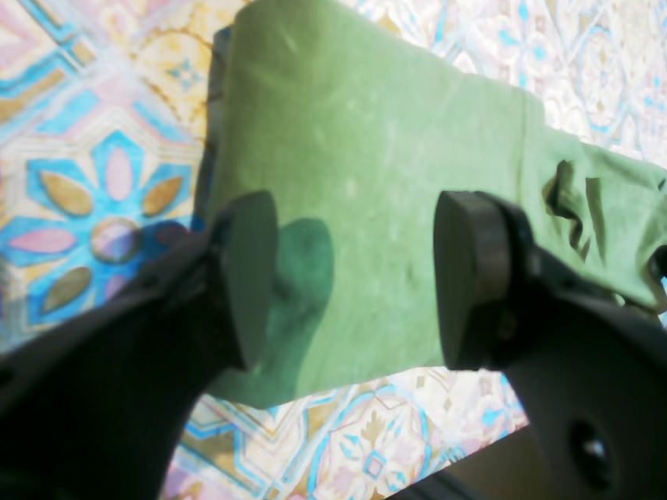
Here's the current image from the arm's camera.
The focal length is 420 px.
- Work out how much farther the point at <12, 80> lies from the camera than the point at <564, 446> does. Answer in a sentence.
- Compared with the point at <564, 446>, the point at <12, 80> is farther from the lens by 2.6 inches.
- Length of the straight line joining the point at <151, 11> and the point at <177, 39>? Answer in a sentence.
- The point at <151, 11> and the point at <177, 39> are 0.5 inches apart.
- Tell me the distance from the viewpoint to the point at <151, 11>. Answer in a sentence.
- The point at <151, 11> appears at a camera distance of 6.3 inches.
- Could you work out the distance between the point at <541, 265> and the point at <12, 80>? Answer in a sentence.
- A string stretched from the point at <541, 265> to the point at <12, 80> would measure 6.5 inches.
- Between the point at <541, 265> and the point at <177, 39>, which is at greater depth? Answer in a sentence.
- Of the pair the point at <541, 265> and the point at <177, 39>, the one farther out is the point at <177, 39>.
